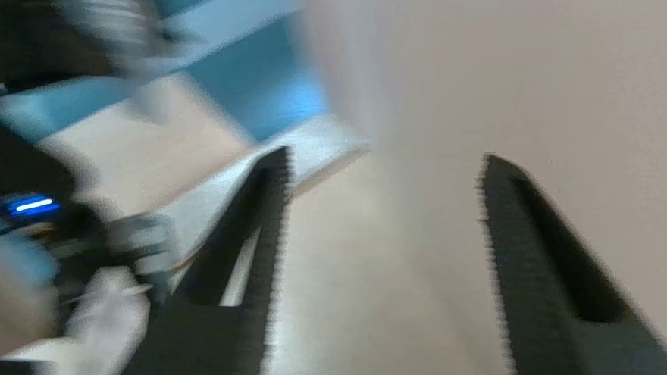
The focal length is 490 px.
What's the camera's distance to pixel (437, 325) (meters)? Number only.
1.01
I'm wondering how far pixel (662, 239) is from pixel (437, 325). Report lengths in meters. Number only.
0.76
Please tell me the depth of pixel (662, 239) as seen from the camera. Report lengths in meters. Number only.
0.30
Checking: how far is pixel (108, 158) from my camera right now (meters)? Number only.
1.67
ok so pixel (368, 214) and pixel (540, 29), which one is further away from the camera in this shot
pixel (368, 214)
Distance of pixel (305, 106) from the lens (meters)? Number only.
1.56
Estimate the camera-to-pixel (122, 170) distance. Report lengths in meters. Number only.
1.60
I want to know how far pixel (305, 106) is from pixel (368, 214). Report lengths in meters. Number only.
0.49
